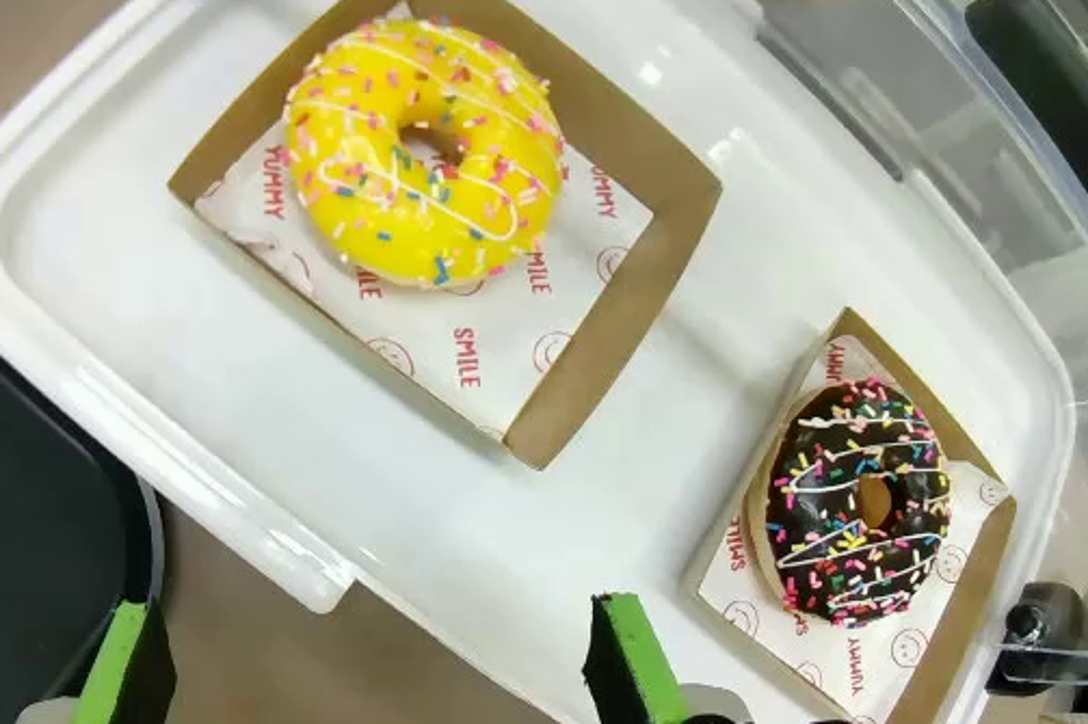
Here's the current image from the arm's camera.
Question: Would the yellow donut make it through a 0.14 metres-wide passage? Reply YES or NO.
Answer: YES

